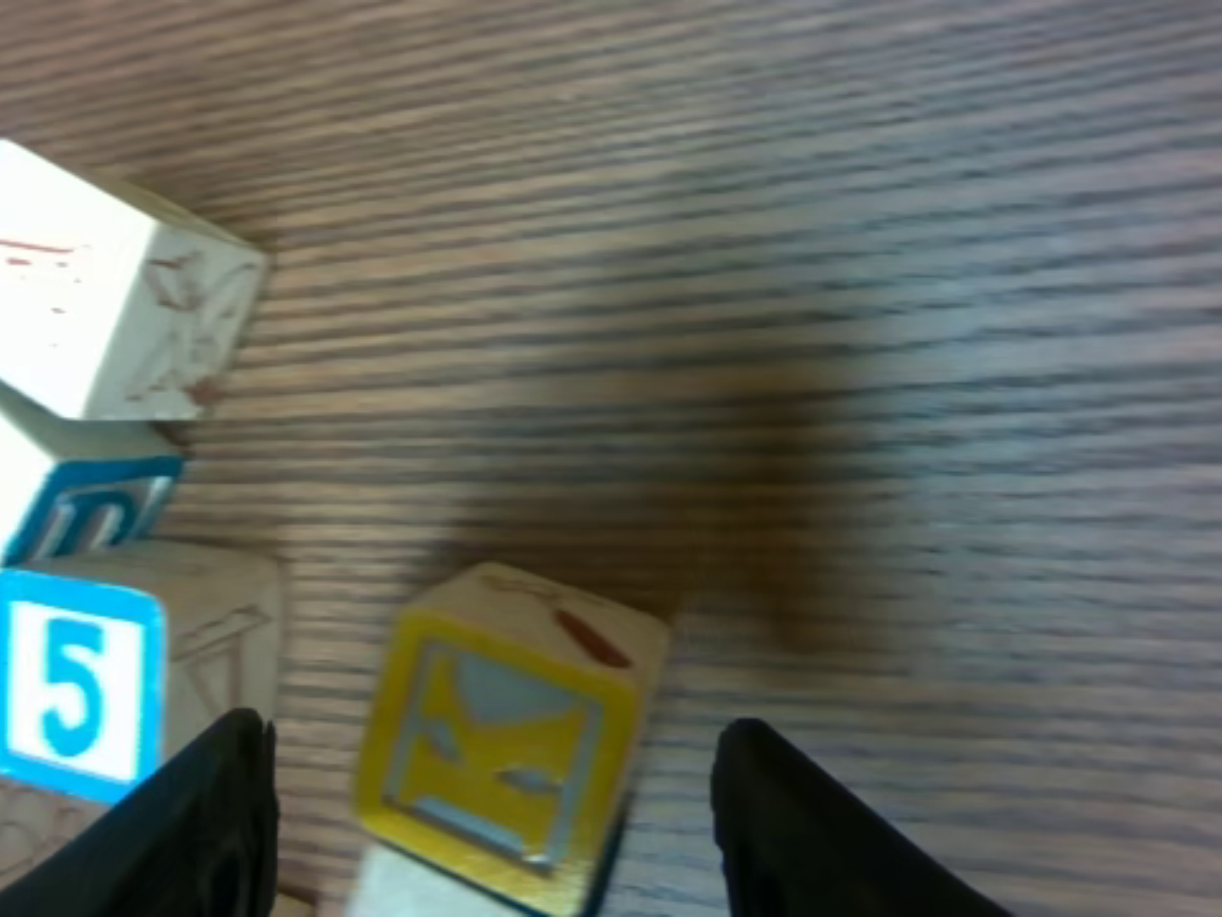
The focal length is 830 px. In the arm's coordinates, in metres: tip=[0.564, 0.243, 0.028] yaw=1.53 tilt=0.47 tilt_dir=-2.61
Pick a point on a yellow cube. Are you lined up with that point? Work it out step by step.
Yellow cube: at (518, 678)
Going straight down, the gripper lands at: (512, 758)
Error right in the image ≈ 0.002 m
Error up in the image ≈ 0.010 m
Image right, in the arm's axes = (cos(yaw), sin(yaw)) = (cos(1.53), sin(1.53)) = (0.041, 0.999)
Image up, in the arm's axes = (-sin(yaw), cos(yaw)) = (-0.999, 0.041)
Move = error right × image right + error up × image up = 0.002 × (0.041, 0.999) + 0.010 × (-0.999, 0.041) = (-0.010, 0.002) m
Target = tip + move = (0.564, 0.243) + (-0.010, 0.002) = (0.554, 0.245) m
Length of the move = √((-0.010)² + 0.002²) = 0.010 m
Lined up (within 0.02 m)? 0.010 < 0.02, so yes
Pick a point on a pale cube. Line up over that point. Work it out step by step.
Pale cube: at (133, 632)
Going straight down, the gripper lands at: (512, 758)
Error right in the image ≈ -0.052 m
Error up in the image ≈ 0.010 m
Image right, in the arm's axes = (cos(yaw), sin(yaw)) = (cos(1.53), sin(1.53)) = (0.041, 0.999)
Image up, in the arm's axes = (-sin(yaw), cos(yaw)) = (-0.999, 0.041)
Move = error right × image right + error up × image up = -0.052 × (0.041, 0.999) + 0.010 × (-0.999, 0.041) = (-0.012, -0.052) m
Target = tip + move = (0.564, 0.243) + (-0.012, -0.052) = (0.552, 0.191) m
Length of the move = √((-0.012)² + (-0.052)²) = 0.053 m
Lined up to begin with (within 0.02 m)? 0.053 ≥ 0.02, so no
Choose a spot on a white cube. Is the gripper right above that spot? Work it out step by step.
White cube: at (100, 289)
Going straight down, the gripper lands at: (512, 758)
Error right in the image ≈ -0.058 m
Error up in the image ≈ 0.057 m
Image right, in the arm's axes = (cos(yaw), sin(yaw)) = (cos(1.53), sin(1.53)) = (0.041, 0.999)
Image up, in the arm's axes = (-sin(yaw), cos(yaw)) = (-0.999, 0.041)
Move = error right × image right + error up × image up = -0.058 × (0.041, 0.999) + 0.057 × (-0.999, 0.041) = (-0.059, -0.056) m
Target = tip + move = (0.564, 0.243) + (-0.059, -0.056) = (0.505, 0.187) m
Length of the move = √((-0.059)² + (-0.056)²) = 0.081 m
Lined up (within 0.02 m)? 0.081 ≥ 0.02, so no
